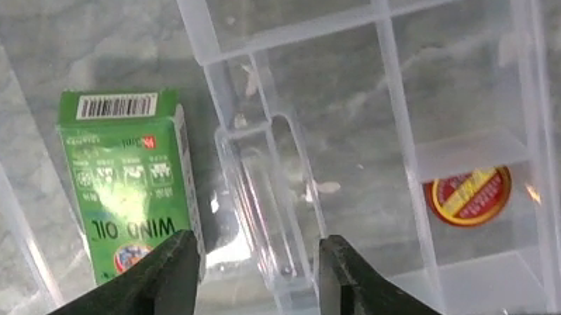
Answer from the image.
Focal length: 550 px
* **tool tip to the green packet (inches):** 2
